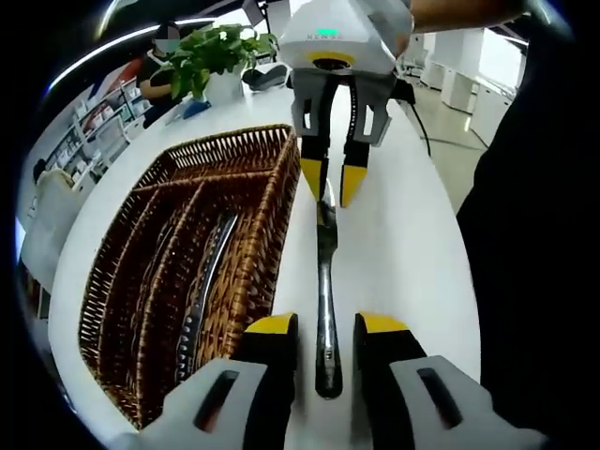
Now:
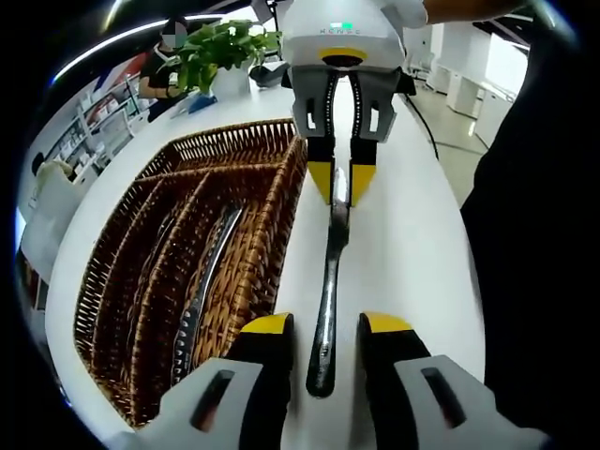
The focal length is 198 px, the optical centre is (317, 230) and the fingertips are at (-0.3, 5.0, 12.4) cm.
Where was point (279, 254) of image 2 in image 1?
[274, 260]
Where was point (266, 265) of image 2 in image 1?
[262, 271]
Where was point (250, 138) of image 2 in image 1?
[244, 145]
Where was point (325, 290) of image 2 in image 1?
[321, 294]
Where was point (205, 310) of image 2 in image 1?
[206, 316]
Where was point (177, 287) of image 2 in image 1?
[178, 294]
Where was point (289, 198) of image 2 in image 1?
[282, 205]
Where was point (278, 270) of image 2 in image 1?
[274, 275]
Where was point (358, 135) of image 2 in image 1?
[352, 137]
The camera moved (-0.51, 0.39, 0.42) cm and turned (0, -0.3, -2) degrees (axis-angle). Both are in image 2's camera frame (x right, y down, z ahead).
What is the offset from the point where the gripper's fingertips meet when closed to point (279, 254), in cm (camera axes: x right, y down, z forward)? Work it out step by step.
Same point in image 1: (274, 260)
Lens distortion: small
Corrected for the turn = (274, 260) rotated by (0, 0.3, 2) degrees = (274, 258)
Parallax in x = 274 - 279 = -5 px, too small to triangulate
Estimated depth ~ 15.5 cm
Right of the camera = (x - centre x) * depth / focal length = (279 - 317) * 15.5 / 198 = -3.0 cm
Down from the camera = (y - centre y) * depth / focal length = (254 - 230) * 15.5 / 198 = 1.9 cm
From the fingertips = (right, down, depth) - fingertips = (-3.0, 1.9, 15.5) - (-0.3, 5.0, 12.4) = (-2.7, -3.1, 3.1) cm
Between the fingers? no
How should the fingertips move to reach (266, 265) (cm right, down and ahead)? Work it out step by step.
Same point in image 1: (262, 271)
Lens distortion: small
Corrected for the turn = (262, 271) rotated by (0, 0.3, 2) degrees = (262, 269)
Parallax in x = 262 - 266 = -4 px, too small to triangulate
Estimated depth ~ 13.0 cm
Right of the camera ~ -3.5 cm
Down from the camera ~ 2.4 cm
From the fingertips = (right, down, depth) - fingertips = (-3.5, 2.4, 13.0) - (-0.3, 5.0, 12.4) = (-3.2, -2.6, 0.6) cm
Between the fingers? no
